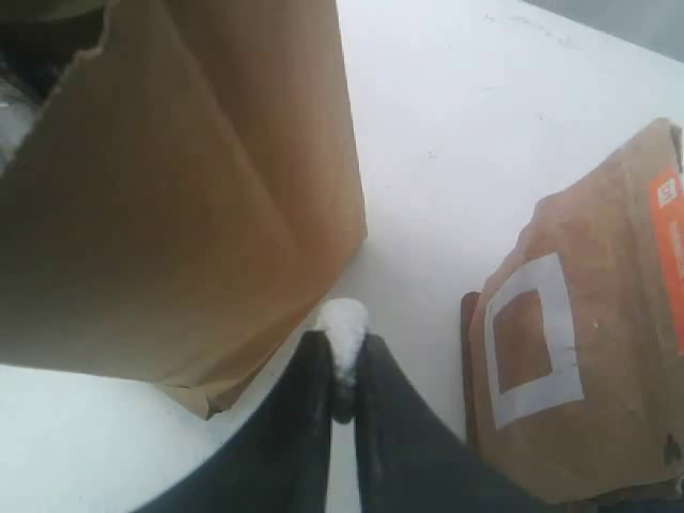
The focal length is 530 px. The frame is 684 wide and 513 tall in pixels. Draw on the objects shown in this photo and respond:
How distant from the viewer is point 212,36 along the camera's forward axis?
113mm

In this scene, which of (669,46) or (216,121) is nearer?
(216,121)

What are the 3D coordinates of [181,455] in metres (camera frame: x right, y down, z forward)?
(-0.087, 0.122, 0.291)

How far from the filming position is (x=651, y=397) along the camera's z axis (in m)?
0.170

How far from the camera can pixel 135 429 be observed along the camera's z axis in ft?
0.974

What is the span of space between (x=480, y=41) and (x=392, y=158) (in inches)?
6.28

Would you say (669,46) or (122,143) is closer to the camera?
(122,143)

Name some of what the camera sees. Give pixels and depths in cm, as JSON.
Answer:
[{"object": "pouch", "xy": [578, 363], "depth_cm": 20.1}]

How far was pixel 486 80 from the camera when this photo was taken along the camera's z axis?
1.474ft

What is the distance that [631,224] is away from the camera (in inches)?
7.50

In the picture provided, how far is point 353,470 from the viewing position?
0.291 m

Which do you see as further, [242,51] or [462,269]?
[462,269]

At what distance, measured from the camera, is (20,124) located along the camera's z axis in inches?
7.15

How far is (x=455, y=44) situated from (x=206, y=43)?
402mm

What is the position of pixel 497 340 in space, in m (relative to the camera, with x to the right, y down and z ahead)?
(0.078, 0.053, 0.262)

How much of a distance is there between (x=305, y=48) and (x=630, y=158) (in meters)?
0.130

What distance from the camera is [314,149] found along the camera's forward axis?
0.633ft

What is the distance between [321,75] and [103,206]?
0.309 feet
